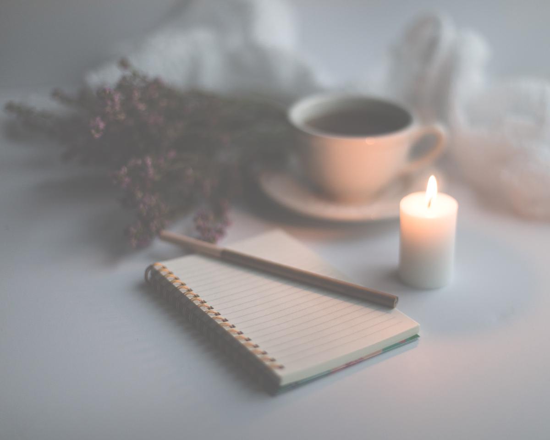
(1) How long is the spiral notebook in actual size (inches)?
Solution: 6.8
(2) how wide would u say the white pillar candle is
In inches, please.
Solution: 1.4
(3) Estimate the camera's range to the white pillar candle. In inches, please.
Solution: 22.1
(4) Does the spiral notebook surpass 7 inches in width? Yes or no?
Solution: no
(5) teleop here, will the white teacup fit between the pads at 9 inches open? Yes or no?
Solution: yes
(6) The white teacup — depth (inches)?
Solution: 25.0
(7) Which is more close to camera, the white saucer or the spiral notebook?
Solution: spiral notebook
